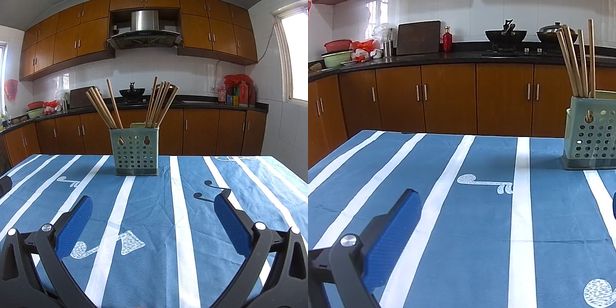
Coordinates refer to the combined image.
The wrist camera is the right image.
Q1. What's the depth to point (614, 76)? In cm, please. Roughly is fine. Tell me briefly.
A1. The range from the camera to point (614, 76) is 127 cm.

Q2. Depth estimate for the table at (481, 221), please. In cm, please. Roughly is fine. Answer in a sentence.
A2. From the viewpoint of this photo, the table at (481, 221) is 31 cm away.

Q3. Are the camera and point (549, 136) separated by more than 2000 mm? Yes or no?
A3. no

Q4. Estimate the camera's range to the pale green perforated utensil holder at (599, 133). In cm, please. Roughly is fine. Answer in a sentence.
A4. The pale green perforated utensil holder at (599, 133) has a depth from the camera of 36 cm.

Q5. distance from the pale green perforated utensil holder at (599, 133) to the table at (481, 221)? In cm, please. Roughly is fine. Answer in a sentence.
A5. From the pale green perforated utensil holder at (599, 133) to the table at (481, 221) it is 26 cm.

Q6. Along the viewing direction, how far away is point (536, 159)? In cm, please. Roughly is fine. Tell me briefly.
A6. From the lens, point (536, 159) is about 46 cm away.

